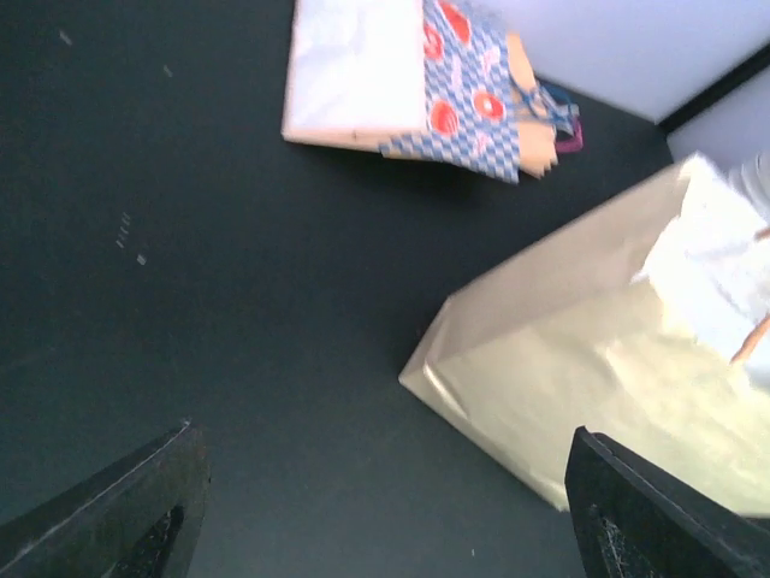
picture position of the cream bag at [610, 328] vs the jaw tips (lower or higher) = higher
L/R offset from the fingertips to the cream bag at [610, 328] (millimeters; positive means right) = 111
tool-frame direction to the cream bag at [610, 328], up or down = down
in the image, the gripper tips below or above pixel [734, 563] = above
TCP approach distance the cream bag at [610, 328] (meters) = 0.136
